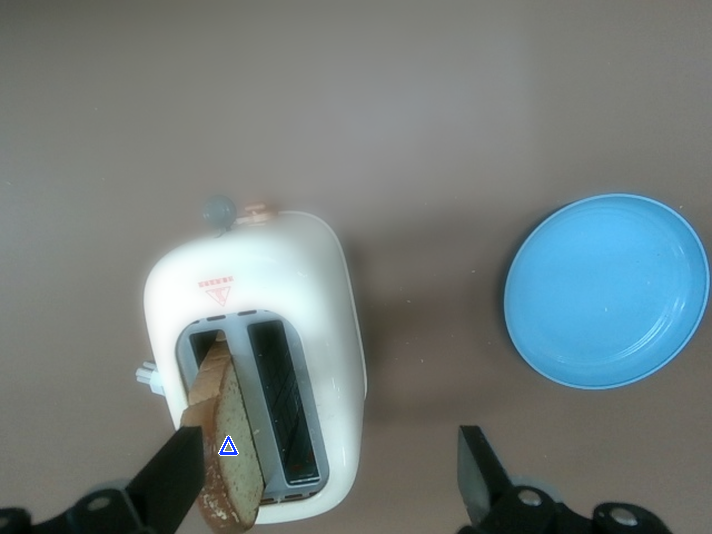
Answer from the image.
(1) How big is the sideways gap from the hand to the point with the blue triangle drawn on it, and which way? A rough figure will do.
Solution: 0.07 metres left
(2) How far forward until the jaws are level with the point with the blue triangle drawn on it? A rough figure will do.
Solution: roughly 0.10 metres
